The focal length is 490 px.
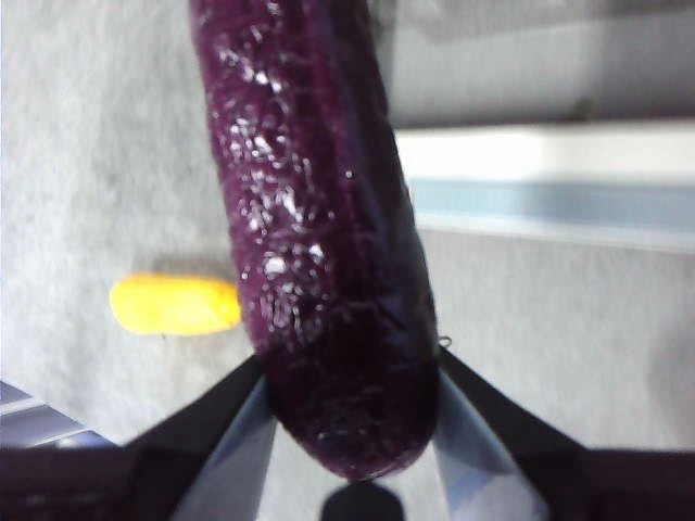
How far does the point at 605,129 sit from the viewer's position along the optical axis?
0.625 ft

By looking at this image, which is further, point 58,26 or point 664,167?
point 58,26

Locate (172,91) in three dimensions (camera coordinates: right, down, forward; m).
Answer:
(-0.148, -0.134, 0.394)

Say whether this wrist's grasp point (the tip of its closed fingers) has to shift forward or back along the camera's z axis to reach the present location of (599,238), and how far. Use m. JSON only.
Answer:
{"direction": "forward", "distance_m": 0.056}

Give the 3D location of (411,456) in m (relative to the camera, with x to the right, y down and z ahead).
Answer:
(0.012, 0.043, 0.107)

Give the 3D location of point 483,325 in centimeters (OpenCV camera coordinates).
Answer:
(6.8, 3.5, 26.2)

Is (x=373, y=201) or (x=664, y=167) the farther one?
(x=664, y=167)

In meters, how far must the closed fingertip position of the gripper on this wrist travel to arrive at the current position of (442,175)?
0.119

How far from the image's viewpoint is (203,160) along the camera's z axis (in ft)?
1.239

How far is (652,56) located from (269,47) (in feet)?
0.647

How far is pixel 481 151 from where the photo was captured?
0.215 meters

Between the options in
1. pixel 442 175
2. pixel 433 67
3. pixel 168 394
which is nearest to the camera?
pixel 442 175

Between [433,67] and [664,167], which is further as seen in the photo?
[433,67]

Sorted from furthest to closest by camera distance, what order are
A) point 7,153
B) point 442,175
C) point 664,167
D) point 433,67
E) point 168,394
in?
point 7,153 > point 168,394 > point 433,67 > point 442,175 > point 664,167

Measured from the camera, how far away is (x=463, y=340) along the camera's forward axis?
0.882 ft

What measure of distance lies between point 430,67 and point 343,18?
0.193 metres

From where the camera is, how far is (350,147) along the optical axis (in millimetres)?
94

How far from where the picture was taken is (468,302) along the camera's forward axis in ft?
0.873

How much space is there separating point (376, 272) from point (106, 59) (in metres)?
0.452

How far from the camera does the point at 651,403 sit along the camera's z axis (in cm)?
22.1

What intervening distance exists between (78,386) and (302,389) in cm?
48.9

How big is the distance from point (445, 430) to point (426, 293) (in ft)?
0.105

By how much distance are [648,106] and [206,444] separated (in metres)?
0.228

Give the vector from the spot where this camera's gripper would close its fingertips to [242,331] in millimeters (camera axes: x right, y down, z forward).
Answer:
(-84, 28, 229)

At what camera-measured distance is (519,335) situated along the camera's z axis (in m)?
0.252

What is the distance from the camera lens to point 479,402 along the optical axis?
0.321 ft

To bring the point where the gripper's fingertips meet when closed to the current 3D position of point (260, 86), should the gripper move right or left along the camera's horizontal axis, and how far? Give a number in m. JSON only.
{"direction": "left", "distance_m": 0.018}
